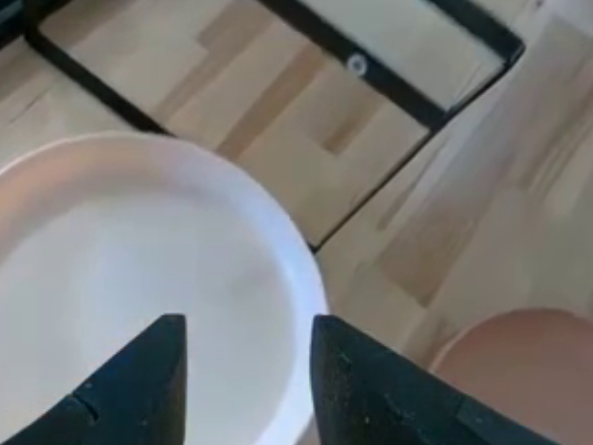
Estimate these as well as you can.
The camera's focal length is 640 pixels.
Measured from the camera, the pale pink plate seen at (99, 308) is 29.9 centimetres away.
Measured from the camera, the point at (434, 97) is 22.5 centimetres away.
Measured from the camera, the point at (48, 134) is 32.9 centimetres away.
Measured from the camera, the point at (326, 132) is 39.7 centimetres away.
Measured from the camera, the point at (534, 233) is 42.0 centimetres away.
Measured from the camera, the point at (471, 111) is 44.8 centimetres away.
